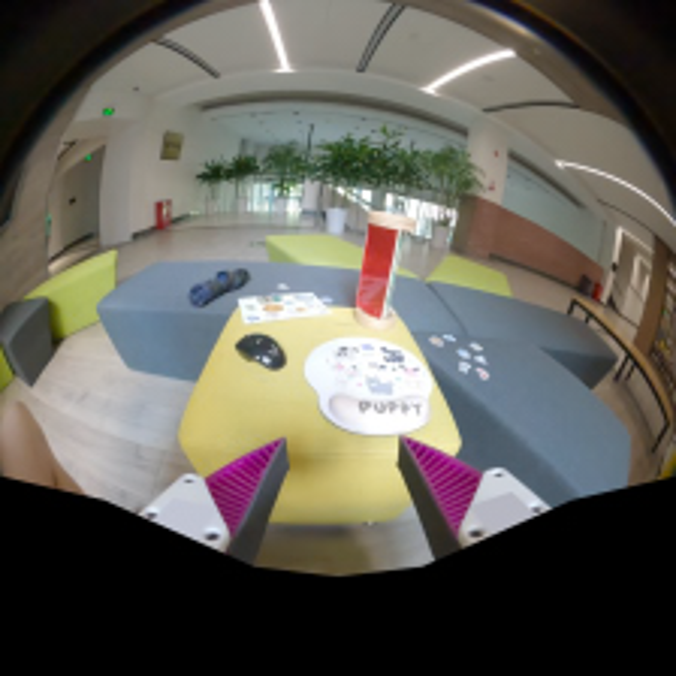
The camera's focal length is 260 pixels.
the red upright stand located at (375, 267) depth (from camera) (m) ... 0.547
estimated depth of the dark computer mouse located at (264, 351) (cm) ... 44.4
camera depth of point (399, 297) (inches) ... 36.2
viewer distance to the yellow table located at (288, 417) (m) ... 0.358
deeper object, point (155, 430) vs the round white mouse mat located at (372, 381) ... point (155, 430)
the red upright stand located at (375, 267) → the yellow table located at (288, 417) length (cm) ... 35.8
